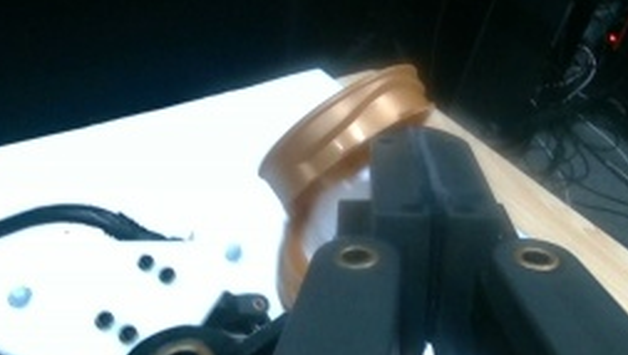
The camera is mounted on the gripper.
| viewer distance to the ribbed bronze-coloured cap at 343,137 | 0.108 meters |
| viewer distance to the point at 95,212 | 0.174 meters |
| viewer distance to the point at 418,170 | 0.091 meters |
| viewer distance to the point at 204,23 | 1.119 meters |
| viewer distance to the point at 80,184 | 0.445 meters |
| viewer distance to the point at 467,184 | 0.085 meters |
